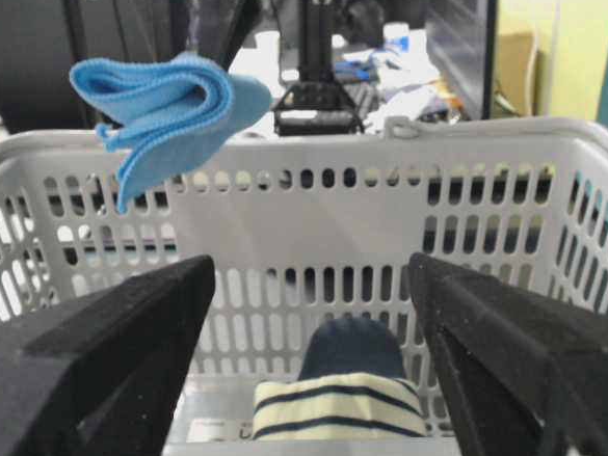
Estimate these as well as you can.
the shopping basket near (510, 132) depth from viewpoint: 39.6 cm
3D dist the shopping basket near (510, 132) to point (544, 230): 7.0 cm
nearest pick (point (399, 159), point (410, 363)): point (399, 159)
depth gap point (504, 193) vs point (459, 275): 27.7 cm
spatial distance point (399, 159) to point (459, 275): 27.8 cm
